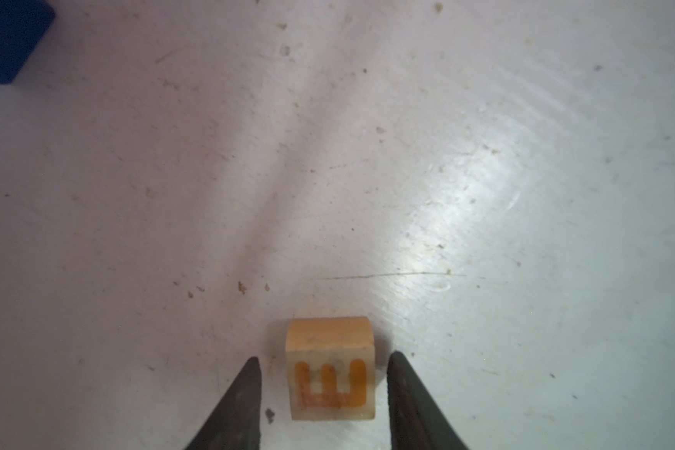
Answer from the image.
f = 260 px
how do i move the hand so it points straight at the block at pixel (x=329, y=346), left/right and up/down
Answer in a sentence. It needs 0.5 centimetres right and 1.7 centimetres up.
